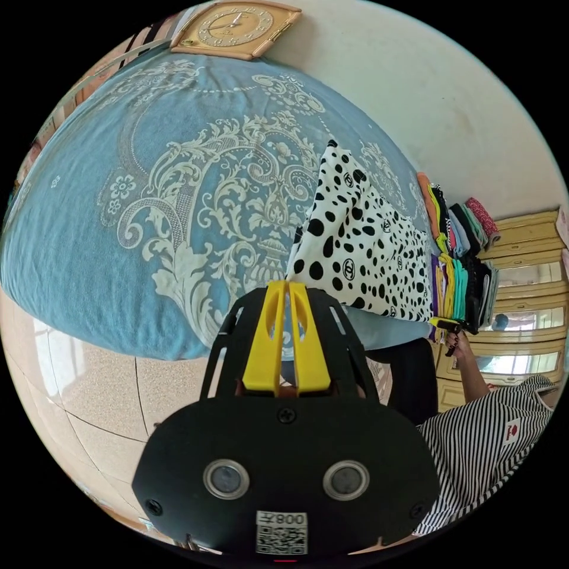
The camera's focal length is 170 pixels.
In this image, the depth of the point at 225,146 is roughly 25.7 centimetres.
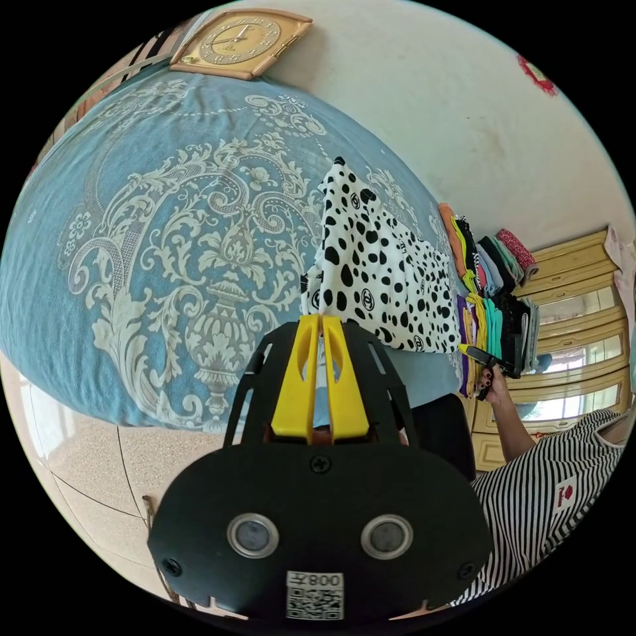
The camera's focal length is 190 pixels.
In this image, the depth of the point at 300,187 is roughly 35.8 centimetres.
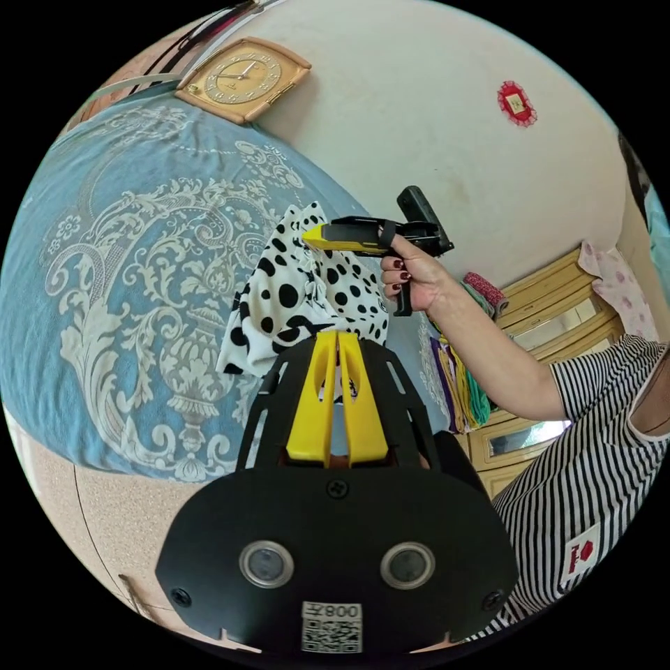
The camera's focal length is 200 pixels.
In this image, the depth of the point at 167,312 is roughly 19.1 centimetres.
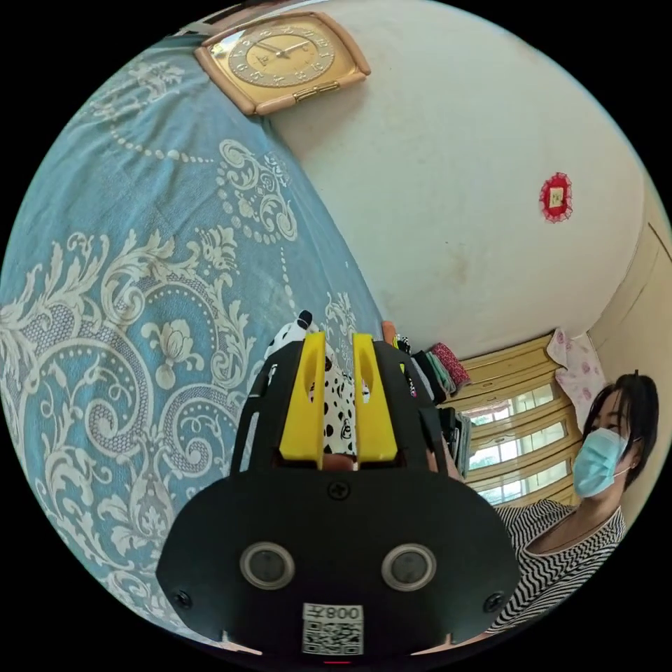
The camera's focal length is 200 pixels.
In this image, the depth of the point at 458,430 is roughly 129.0 centimetres.
